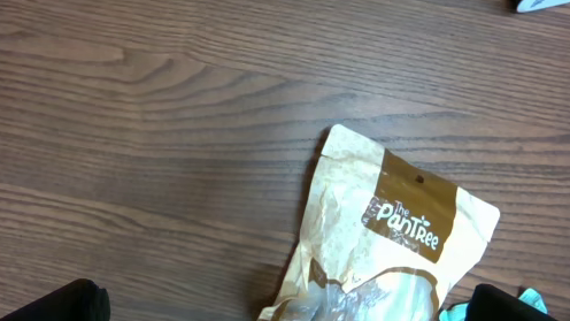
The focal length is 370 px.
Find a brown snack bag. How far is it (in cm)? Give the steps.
Location: (398, 230)
Opposite edges: (294, 252), (438, 308)
Size in the image = √((438 - 294)² + (308 - 252)²) = 155 px
Physical size ≈ 11.5 cm
Distance = focal length · physical size / size in the image = 370 · 11.5 / 155 = 27.5 cm
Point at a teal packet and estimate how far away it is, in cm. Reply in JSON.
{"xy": [452, 318], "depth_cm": 29.4}
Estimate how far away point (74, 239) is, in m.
0.296
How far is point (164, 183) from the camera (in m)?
0.296
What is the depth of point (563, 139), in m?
0.295
